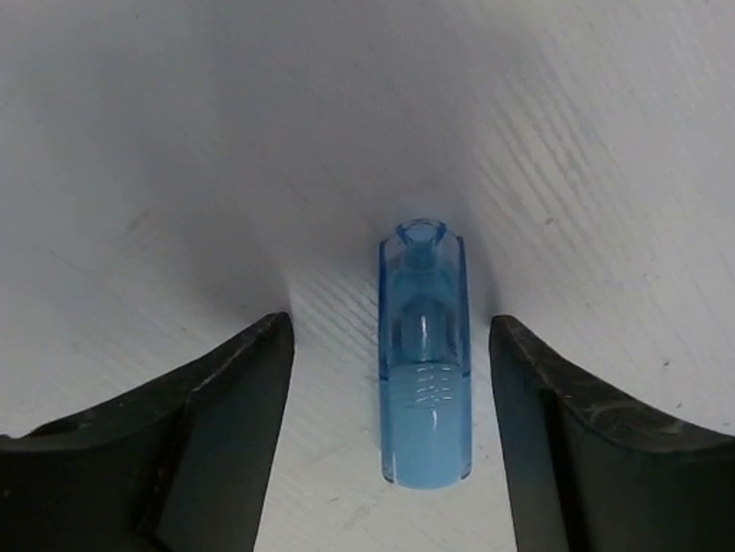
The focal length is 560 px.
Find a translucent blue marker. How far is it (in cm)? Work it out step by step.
Position in the image: (424, 329)
Edge pixels: (380, 355), (469, 353)
Span in pixels = √((469 - 380)² + (355 - 353)²) = 89 px
True span ≈ 2.3 cm
Depth = focal length · true span / span in pixels = 560 · 2.3 / 89 = 14.5 cm
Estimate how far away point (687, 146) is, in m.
0.131
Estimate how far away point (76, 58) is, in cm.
11.3
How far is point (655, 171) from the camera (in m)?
0.133
